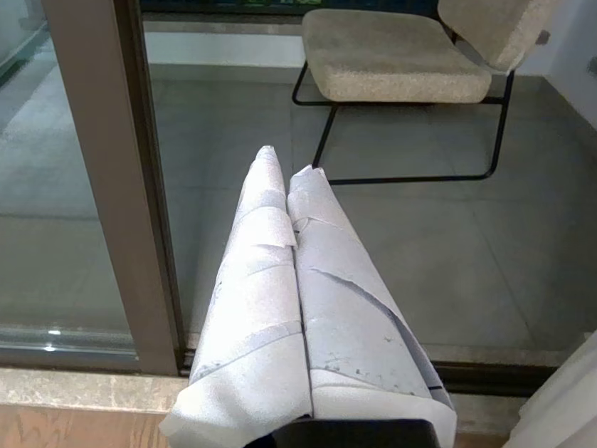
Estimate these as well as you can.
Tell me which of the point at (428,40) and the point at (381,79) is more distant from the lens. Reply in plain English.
I'd go with the point at (428,40).
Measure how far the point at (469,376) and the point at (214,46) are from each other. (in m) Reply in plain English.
I get 1.72m.
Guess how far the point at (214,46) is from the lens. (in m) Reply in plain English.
2.10m from the camera.
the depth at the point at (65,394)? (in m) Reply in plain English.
It's about 0.96m away.
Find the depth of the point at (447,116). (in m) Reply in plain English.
Somewhere near 1.98m.
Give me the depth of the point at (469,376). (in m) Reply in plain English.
About 1.12m.
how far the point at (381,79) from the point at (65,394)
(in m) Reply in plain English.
~1.20m
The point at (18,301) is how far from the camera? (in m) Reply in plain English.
Estimated at 1.12m.
